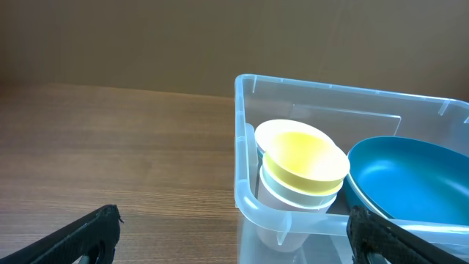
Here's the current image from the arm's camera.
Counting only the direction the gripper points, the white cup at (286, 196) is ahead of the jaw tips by three inches.
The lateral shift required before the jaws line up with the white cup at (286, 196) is two inches to the right.
